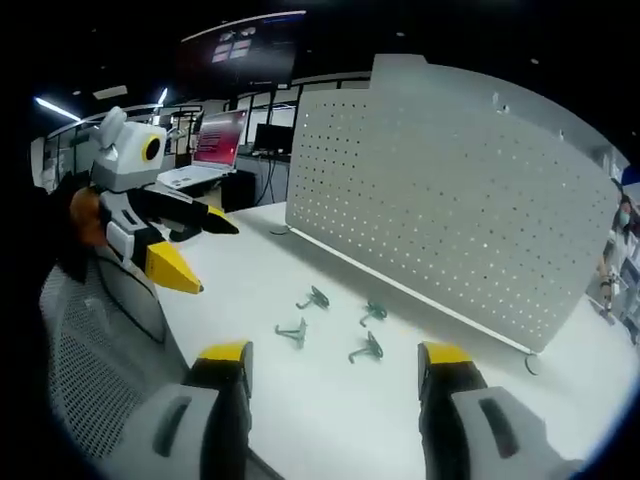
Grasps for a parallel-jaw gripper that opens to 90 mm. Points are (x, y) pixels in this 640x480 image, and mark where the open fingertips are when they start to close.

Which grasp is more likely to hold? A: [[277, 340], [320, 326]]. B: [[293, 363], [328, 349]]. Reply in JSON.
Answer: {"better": "A", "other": "misses"}

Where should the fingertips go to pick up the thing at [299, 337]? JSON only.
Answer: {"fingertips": [[281, 333], [313, 336]]}

